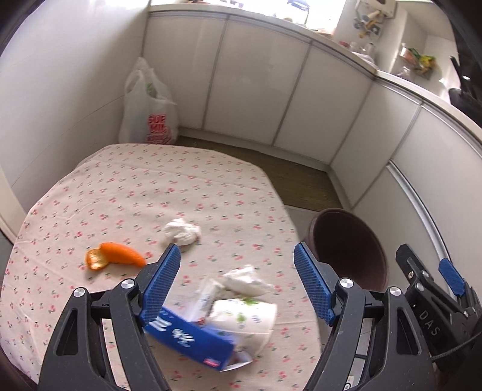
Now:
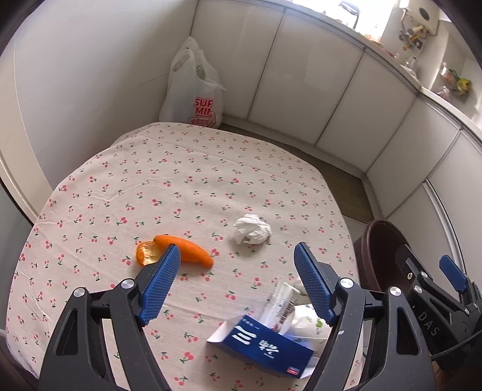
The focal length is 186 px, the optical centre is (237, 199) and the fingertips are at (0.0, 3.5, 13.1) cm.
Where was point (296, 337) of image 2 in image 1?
[219, 330]
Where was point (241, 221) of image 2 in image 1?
[168, 225]
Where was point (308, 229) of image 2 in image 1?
[241, 227]
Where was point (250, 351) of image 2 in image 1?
[165, 338]
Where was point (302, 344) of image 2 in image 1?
[224, 338]
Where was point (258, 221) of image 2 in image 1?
[183, 224]
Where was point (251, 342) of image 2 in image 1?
[165, 329]
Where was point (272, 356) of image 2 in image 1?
[186, 345]
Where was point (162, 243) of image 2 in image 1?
[106, 250]
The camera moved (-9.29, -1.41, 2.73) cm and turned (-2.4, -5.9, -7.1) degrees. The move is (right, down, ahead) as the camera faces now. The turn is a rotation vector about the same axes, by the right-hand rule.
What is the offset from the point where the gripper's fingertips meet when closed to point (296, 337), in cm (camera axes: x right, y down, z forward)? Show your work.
In image 1: (219, 330)
Lens distortion: too large to triangulate
Depth ~ 16.5 cm
Right of the camera ~ 6.9 cm
Down from the camera ~ 16.3 cm
Offset = (right, down, depth) - fingertips = (6.9, 16.3, 16.5) - (0.0, 3.5, 13.1) = (6.9, 12.8, 3.4) cm
Is that point where the fingertips would close? no
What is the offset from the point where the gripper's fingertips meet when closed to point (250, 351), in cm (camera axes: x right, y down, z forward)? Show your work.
In image 1: (165, 338)
Lens distortion: too large to triangulate
Depth ~ 13.7 cm
Right of the camera ~ 1.2 cm
Down from the camera ~ 15.0 cm
Offset = (right, down, depth) - fingertips = (1.2, 15.0, 13.7) - (0.0, 3.5, 13.1) = (1.2, 11.5, 0.6) cm
Is that point where the fingertips would close? no
